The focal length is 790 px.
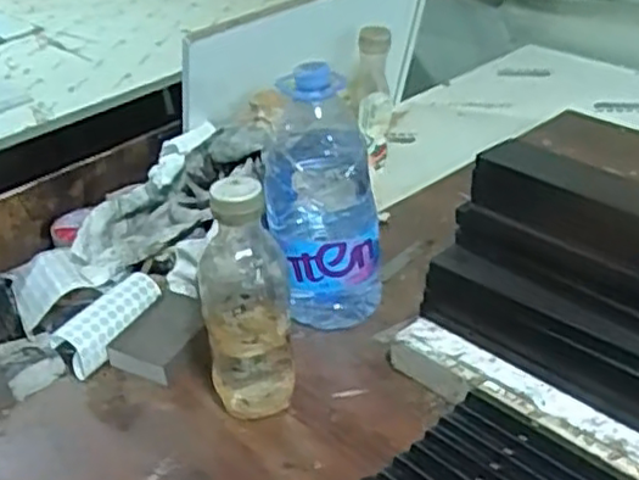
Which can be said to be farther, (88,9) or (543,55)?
(88,9)

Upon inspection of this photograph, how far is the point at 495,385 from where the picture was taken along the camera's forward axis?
0.637 m

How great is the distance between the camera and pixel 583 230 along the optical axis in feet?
1.806

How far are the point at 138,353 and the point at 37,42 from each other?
1.030m

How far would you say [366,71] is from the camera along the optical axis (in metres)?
0.982

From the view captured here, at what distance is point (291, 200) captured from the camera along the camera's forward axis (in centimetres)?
73.9

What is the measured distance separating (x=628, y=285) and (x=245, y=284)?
275 mm

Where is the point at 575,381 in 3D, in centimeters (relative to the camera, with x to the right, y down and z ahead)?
(19.8, 11.0, 62.2)

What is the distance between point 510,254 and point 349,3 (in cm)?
42.7

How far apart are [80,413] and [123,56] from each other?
88.6cm

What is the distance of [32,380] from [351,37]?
1.747 ft

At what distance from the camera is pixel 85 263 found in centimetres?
81.2

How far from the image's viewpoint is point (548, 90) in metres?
1.154

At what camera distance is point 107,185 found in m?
0.983

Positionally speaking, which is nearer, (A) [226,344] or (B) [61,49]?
(A) [226,344]

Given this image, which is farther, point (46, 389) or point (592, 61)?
point (592, 61)

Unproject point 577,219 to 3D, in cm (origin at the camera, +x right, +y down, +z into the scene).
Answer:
(17.7, -1.4, 55.0)

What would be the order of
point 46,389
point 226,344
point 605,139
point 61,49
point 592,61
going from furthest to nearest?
point 61,49
point 592,61
point 605,139
point 46,389
point 226,344

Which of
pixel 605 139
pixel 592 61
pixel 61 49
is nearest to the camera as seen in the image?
pixel 605 139

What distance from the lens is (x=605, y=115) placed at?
111.4 centimetres

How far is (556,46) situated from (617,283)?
34.11 inches

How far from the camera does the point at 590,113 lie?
1.110 metres

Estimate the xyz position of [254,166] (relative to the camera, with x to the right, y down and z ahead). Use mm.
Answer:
(-65, -74, 795)
